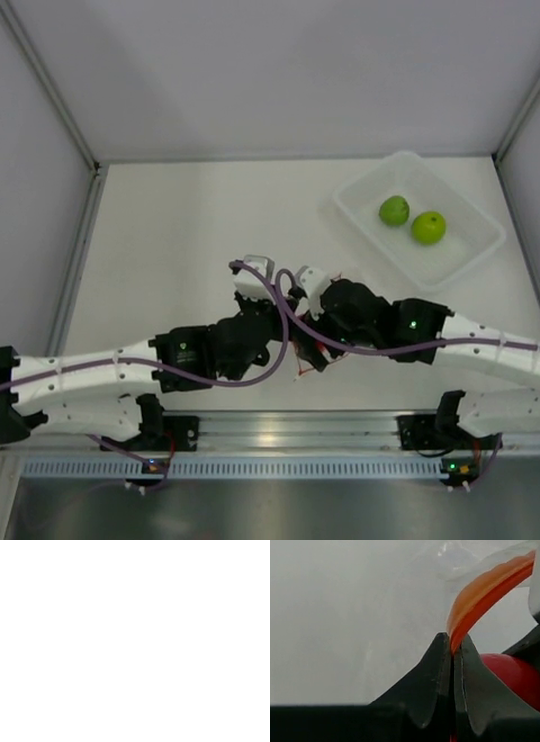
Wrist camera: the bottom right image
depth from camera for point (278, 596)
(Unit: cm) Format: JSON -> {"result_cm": 37.3}
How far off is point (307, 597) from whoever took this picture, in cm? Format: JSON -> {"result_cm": 37.9}
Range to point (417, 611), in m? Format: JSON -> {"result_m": 0.404}
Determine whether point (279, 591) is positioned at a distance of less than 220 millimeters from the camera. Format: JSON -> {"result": false}
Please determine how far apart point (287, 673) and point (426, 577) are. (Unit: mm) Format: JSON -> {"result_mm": 174}
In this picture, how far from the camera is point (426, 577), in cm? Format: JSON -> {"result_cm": 41.7}
